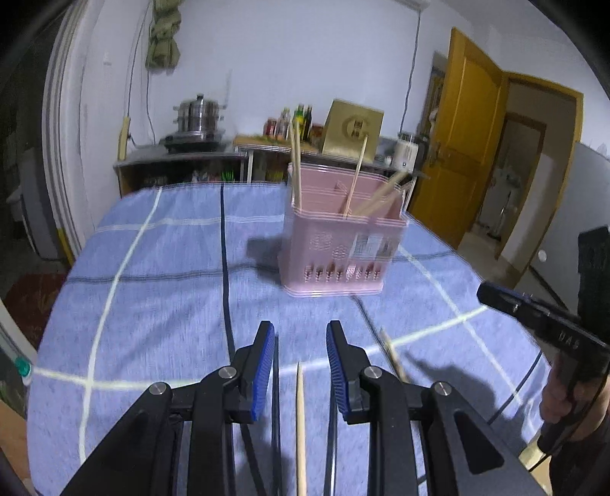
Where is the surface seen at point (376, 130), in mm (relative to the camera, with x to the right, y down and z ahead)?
(406, -747, 1083)

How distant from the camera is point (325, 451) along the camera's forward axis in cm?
15.1

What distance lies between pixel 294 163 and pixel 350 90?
159.2cm

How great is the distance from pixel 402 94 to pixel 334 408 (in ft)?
6.49

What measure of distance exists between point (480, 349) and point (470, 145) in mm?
1770

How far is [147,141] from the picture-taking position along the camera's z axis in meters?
1.15

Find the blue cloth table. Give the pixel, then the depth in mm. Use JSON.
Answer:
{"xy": [160, 305], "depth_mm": 239}

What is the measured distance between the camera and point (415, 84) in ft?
4.11

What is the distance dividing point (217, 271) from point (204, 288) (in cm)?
3.8

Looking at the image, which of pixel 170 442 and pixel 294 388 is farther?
pixel 294 388

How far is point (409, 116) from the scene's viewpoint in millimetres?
1432

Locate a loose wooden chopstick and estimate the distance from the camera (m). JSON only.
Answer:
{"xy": [300, 419], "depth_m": 0.173}

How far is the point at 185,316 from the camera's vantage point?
0.769ft

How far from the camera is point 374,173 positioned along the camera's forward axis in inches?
58.55

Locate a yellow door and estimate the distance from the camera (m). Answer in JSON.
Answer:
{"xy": [457, 152], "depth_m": 1.285}

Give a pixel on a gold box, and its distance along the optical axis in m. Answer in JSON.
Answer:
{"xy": [352, 129], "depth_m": 1.067}

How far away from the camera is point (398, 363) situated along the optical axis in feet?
0.76

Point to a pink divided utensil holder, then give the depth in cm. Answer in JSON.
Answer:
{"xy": [343, 251], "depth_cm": 27.6}

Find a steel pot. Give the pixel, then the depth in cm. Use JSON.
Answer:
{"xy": [198, 114], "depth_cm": 96.3}

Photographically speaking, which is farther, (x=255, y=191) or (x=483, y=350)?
(x=255, y=191)

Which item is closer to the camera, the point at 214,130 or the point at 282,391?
the point at 282,391

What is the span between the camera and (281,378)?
20.4 cm

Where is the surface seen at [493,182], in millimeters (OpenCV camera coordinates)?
(2920, -1282, 2511)
